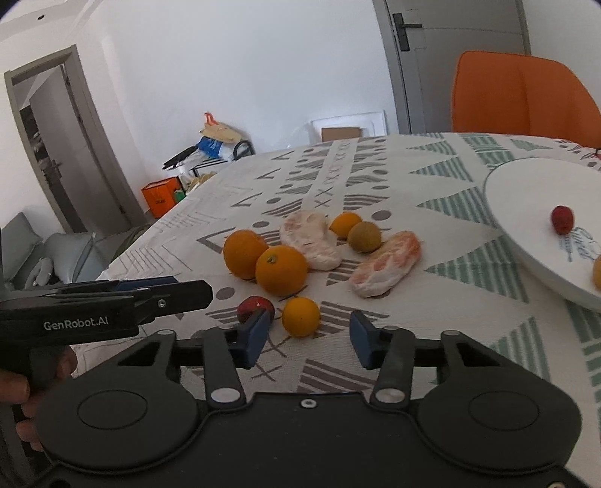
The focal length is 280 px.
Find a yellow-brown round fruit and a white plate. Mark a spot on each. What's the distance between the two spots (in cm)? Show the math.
Yellow-brown round fruit: at (364, 236), depth ≈ 21.6 cm
White plate: at (522, 192), depth ≈ 19.9 cm
Difference in the image plane ≈ 15.9 cm
Depth difference = 21.6 - 19.9 = 1.7 cm
Distance = √(difference in the image plane² + depth difference²) = √(15.9² + 1.7²) = 16.0 cm
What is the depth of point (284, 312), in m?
0.172
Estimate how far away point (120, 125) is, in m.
1.964
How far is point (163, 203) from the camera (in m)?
2.248
